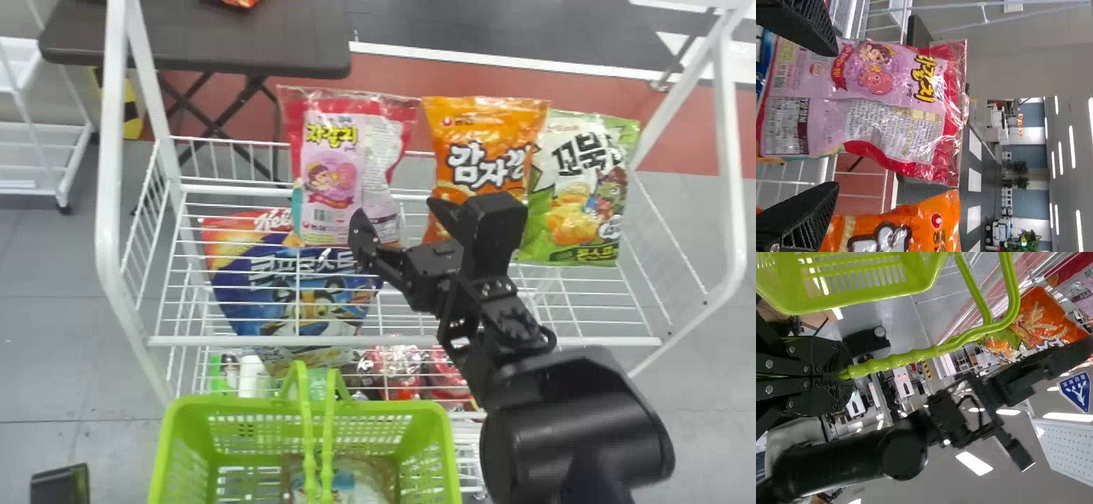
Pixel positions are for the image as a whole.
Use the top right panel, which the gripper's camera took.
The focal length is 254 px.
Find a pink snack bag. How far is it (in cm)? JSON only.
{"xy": [826, 81], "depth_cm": 24.3}
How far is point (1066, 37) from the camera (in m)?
1.439
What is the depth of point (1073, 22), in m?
1.429
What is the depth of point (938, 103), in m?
0.275
